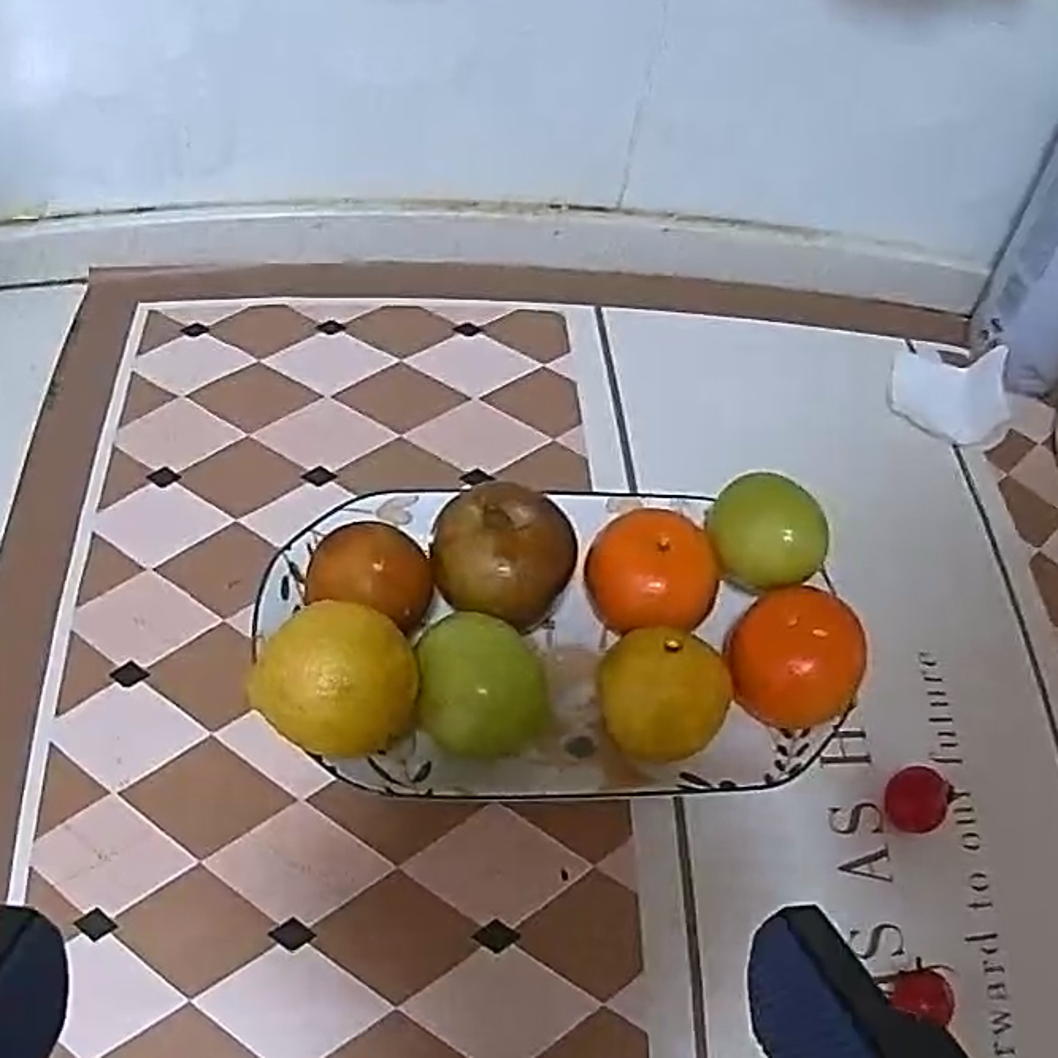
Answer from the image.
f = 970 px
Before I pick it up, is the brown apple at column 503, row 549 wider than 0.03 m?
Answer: Yes
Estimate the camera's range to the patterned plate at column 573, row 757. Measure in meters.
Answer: 0.417 m
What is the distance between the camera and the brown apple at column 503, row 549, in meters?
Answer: 0.408 m
